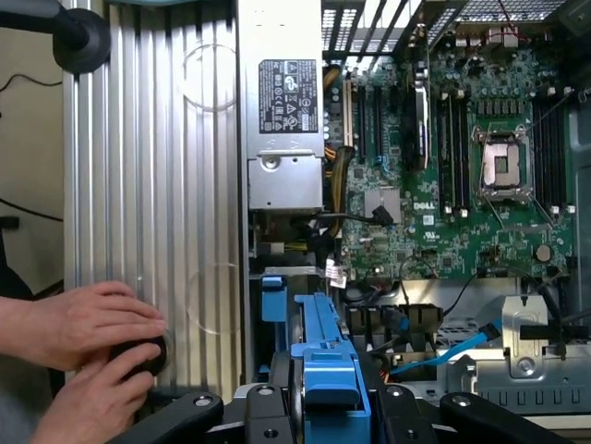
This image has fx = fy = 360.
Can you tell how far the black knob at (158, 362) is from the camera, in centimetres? 44.6cm
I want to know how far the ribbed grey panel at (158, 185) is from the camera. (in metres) 0.483m
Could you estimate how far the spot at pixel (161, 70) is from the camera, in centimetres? 48.4cm
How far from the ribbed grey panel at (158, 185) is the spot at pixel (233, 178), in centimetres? 10.0cm
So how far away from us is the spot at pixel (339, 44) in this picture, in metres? 0.438m
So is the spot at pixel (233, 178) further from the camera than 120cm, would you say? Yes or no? no
